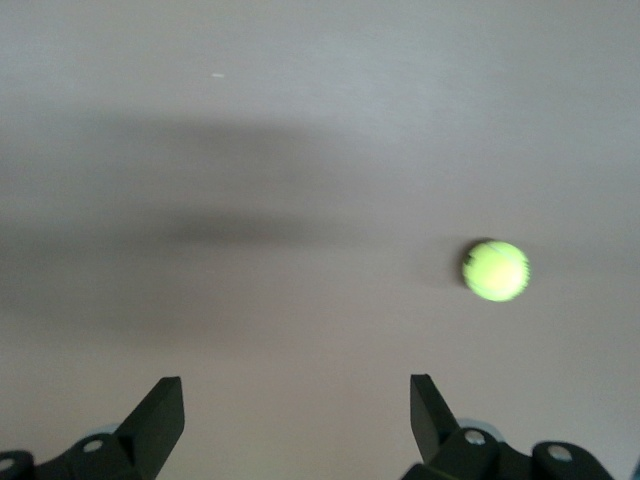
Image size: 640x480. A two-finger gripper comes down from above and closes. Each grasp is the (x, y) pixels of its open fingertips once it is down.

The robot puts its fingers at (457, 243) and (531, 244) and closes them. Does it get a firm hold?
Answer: No

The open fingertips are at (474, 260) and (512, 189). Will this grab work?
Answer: No

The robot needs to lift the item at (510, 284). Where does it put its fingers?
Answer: [[464, 294], [518, 238]]

